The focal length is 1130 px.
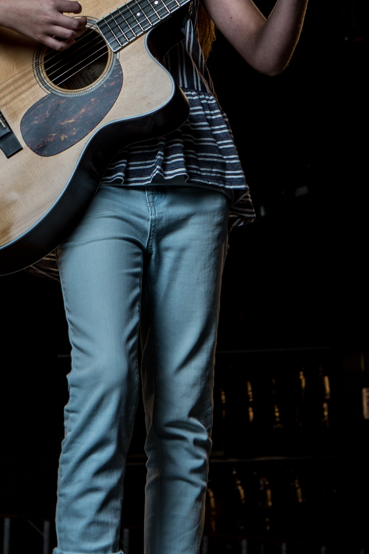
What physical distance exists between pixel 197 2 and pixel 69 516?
809mm

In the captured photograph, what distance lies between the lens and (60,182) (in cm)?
154

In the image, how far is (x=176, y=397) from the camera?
1582 millimetres

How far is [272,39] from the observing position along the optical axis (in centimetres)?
170

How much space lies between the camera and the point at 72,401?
60.4 inches

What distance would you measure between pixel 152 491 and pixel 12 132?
54 cm

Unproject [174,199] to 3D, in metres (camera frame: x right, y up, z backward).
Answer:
(-0.01, 0.11, -1.58)

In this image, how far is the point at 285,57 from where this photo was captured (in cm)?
172

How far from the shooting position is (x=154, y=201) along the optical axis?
157 cm

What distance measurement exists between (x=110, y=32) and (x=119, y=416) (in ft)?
1.76

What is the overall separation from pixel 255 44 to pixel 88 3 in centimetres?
27

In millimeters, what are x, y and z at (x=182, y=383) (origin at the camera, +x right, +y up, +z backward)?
(-4, -145, -1585)

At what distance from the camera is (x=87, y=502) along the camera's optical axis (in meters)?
1.50

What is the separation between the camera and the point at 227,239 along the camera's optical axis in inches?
65.9

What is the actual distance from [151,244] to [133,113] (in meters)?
0.18

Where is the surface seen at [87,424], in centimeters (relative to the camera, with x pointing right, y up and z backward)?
(-13, -19, -150)

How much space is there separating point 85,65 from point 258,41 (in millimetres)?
280

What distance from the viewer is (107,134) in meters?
1.54
